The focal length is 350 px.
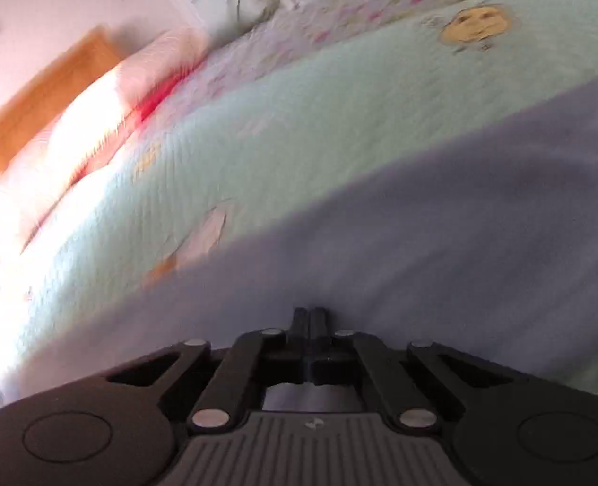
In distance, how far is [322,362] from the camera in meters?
0.092

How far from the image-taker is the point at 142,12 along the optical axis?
1.718 m

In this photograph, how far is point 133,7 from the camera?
66.83 inches

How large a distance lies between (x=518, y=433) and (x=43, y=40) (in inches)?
91.65

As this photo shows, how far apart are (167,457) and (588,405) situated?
7.6cm

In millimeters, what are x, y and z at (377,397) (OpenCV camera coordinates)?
(16, 32, 67)

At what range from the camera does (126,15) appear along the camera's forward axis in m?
1.726

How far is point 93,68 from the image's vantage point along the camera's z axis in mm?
1498

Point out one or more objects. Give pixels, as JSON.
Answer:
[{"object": "bedspread", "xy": [316, 113]}, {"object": "wooden headboard", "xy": [18, 122]}]

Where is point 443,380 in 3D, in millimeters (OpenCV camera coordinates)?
(30, 29, 66)

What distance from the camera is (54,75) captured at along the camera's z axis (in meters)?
1.366

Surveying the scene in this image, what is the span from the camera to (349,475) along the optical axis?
45 mm

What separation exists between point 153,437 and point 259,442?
0.018 m

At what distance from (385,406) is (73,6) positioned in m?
2.462

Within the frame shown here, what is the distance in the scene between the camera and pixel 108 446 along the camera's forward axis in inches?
1.79
